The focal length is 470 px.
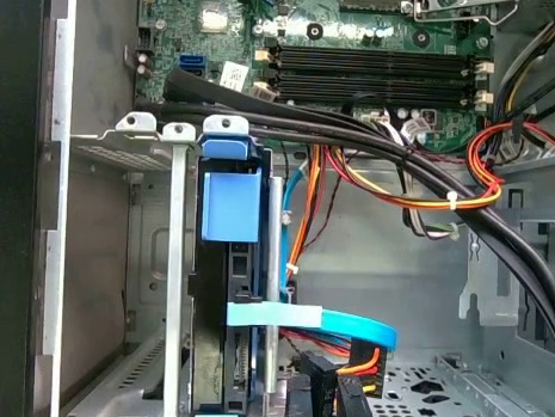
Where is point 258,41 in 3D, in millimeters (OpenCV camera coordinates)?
(-13, -114, 324)

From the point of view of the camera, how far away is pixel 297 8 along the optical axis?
325mm

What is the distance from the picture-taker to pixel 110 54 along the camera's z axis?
27.3 centimetres

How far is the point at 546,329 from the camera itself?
26.0cm

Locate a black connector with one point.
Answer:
[320,375]

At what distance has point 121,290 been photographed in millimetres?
315

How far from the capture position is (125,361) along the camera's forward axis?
266mm

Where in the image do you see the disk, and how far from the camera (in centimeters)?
(233, 209), 18.1 centimeters

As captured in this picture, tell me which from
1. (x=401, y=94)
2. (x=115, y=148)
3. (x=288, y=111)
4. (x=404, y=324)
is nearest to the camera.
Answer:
(x=115, y=148)

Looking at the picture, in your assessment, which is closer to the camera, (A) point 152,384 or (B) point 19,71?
(B) point 19,71

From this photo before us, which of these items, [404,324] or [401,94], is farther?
[404,324]

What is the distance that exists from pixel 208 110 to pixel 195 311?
0.117 meters

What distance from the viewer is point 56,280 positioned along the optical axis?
17.1cm

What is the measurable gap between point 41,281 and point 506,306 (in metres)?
0.251

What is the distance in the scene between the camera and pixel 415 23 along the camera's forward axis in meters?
0.324

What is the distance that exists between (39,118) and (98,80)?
0.098 meters

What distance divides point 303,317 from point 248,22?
0.746 ft

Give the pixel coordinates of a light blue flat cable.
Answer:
[320, 322]

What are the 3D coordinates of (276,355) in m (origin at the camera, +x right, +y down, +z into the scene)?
(0.000, 0.060, 0.194)

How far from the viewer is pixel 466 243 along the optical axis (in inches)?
13.35
